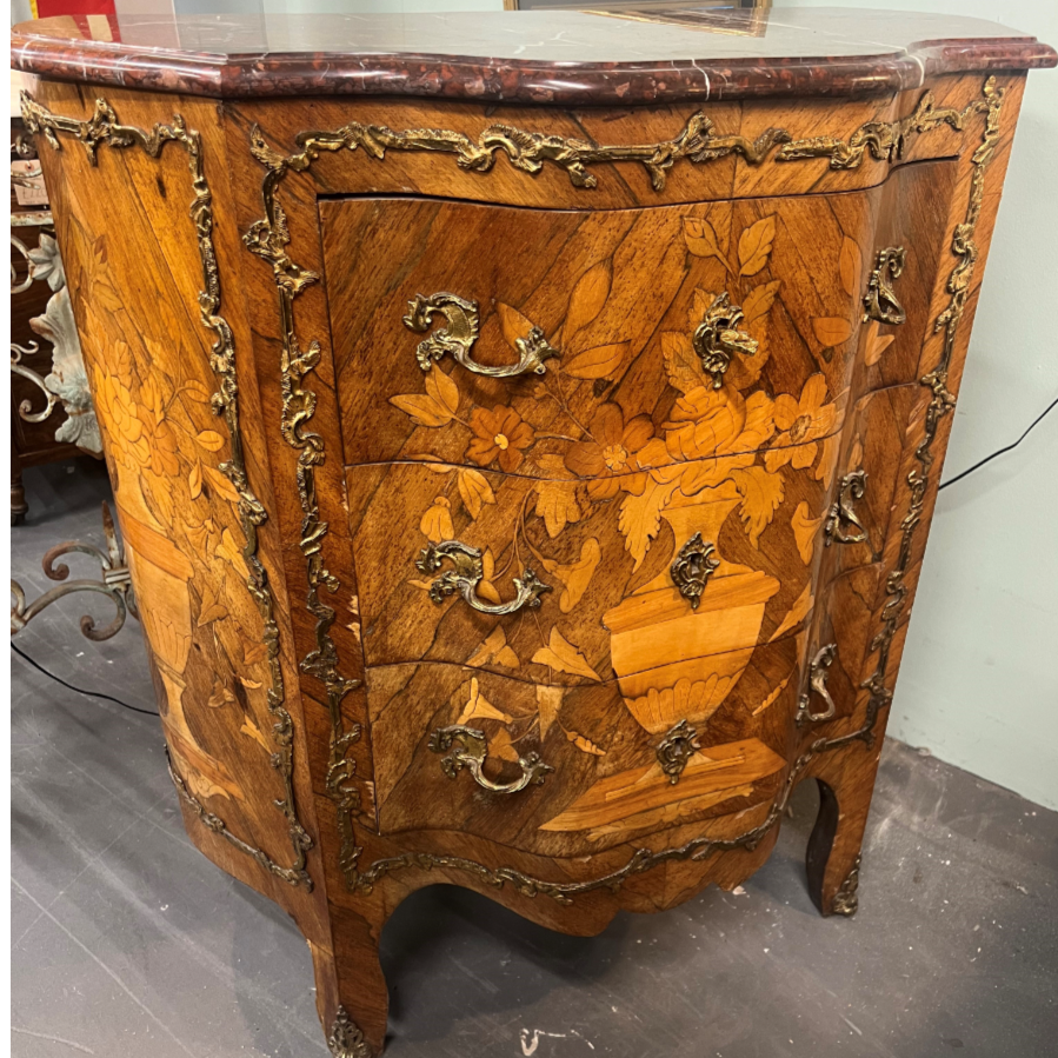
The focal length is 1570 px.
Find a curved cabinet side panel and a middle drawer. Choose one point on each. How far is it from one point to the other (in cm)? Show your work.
Curved cabinet side panel: at (179, 467), depth ≈ 143.3 cm
Middle drawer: at (587, 566), depth ≈ 139.6 cm
Gap in the image plane ≈ 38.2 cm
Depth gap = 143.3 - 139.6 = 3.7 cm
Distance = √(gap in the image plane² + depth gap²) = √(38.2² + 3.7²) = 38.4 cm
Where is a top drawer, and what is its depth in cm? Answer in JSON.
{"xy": [584, 325], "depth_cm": 129.7}
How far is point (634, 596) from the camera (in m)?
1.42
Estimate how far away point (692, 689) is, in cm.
150.1
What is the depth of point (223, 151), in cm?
122.9
